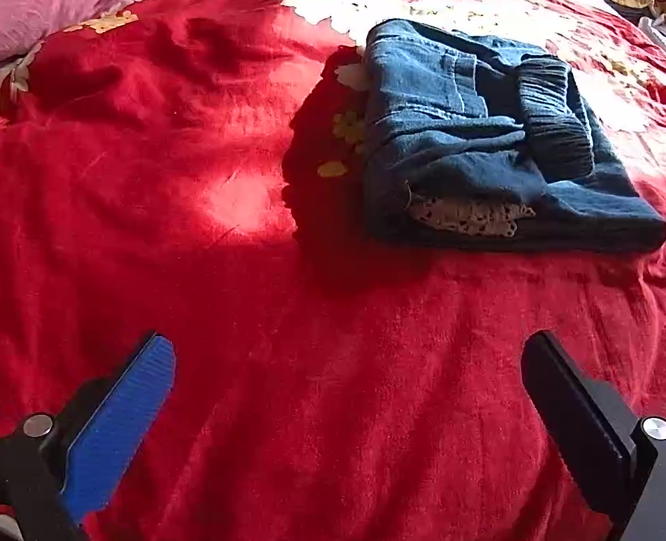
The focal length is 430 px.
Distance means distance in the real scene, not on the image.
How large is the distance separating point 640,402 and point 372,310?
14.6 centimetres

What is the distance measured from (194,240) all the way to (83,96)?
0.556 feet

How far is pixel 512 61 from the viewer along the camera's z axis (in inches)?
9.94

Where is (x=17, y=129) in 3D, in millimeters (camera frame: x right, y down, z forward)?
(-218, -89, 226)

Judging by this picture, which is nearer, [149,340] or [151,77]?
[149,340]

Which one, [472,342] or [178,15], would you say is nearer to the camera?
[472,342]

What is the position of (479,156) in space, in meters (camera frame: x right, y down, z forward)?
(0.065, -0.049, 0.178)

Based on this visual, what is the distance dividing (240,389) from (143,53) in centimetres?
26.6

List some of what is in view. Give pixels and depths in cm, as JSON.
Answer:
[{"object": "red blanket", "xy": [241, 305], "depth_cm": 18.0}]

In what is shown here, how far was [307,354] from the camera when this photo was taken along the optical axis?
0.171m

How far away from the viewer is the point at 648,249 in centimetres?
21.0

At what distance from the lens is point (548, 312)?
19.3 centimetres

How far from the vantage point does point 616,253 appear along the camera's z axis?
0.213m

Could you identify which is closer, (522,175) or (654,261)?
(522,175)

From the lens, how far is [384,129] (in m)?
0.199

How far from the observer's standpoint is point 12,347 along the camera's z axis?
0.508 feet

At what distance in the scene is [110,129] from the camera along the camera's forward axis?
0.807 feet

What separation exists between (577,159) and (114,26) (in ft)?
1.278
